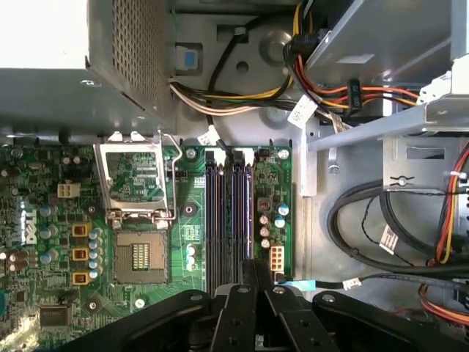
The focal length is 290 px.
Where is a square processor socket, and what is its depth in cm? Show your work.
Position in the image: (141, 258)
Edges: (114, 257), (166, 257)
Size in pixels = 166 - 114 = 52 px
Real size ≈ 4.0 cm
Distance from the camera = focal length × real size / size in pixels = 290 × 4.0 / 52 = 22.3 cm
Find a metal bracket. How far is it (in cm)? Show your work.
Position in the image: (157, 212)
Edges: (99, 180), (174, 179)
Size in pixels = √((174 - 99)² + (180 - 179)²) = 75 px
Real size ≈ 5.3 cm
Distance from the camera = focal length × real size / size in pixels = 290 × 5.3 / 75 = 20.5 cm
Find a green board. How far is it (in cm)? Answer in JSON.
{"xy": [46, 298], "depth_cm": 22.1}
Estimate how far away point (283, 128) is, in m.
0.237
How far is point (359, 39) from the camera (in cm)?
14.5
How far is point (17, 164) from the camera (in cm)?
21.7
